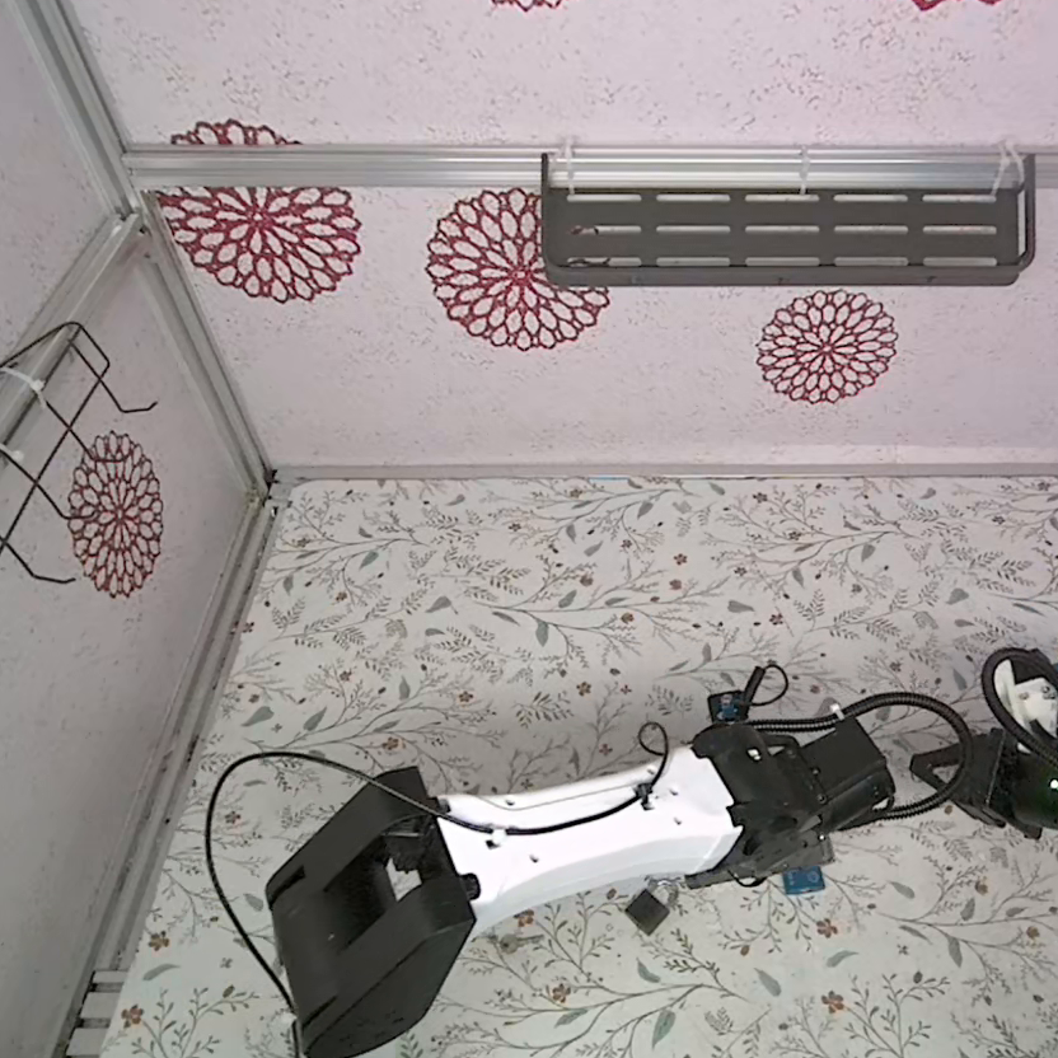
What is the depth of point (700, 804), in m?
0.552
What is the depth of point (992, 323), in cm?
112.4
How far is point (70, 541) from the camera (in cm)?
89.9
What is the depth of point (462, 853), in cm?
46.6
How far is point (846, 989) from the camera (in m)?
0.832
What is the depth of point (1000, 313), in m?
1.105
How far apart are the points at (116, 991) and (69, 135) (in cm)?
79.1
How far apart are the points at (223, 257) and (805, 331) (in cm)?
66.2
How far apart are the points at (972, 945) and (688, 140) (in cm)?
81.4
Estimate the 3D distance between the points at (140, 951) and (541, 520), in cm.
61.0
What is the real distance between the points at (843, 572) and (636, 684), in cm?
28.8
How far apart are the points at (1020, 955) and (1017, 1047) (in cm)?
7.8
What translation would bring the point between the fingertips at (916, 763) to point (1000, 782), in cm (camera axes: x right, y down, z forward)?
3.9, -0.7, -10.1
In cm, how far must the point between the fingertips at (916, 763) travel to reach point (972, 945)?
17.8
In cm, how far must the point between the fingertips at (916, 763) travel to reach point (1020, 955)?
20.2
